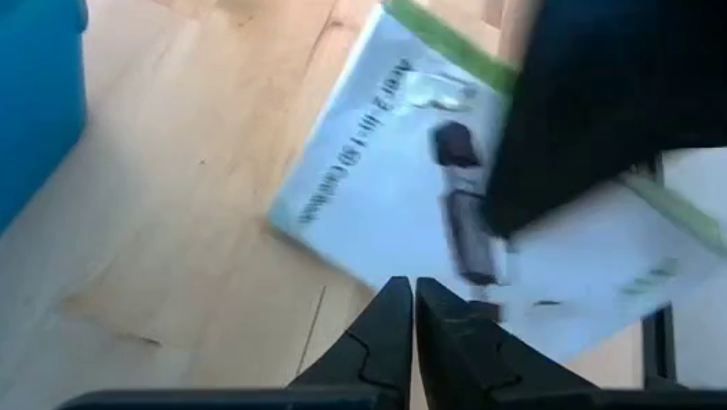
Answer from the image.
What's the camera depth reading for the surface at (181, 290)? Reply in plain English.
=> The camera is separated from the surface at (181, 290) by 0.148 m.
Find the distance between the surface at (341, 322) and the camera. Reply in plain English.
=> From the look of it, the surface at (341, 322) is 0.161 m from the camera.
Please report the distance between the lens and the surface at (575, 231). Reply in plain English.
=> The depth of the surface at (575, 231) is 0.122 m.
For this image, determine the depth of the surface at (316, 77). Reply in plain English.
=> The surface at (316, 77) appears at a camera distance of 0.198 m.
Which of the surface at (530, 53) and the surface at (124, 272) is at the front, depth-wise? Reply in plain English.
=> Out of the surface at (530, 53) and the surface at (124, 272), closest to the camera is the surface at (530, 53).
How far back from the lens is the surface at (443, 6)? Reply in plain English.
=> The distance between the lens and the surface at (443, 6) is 0.242 m.
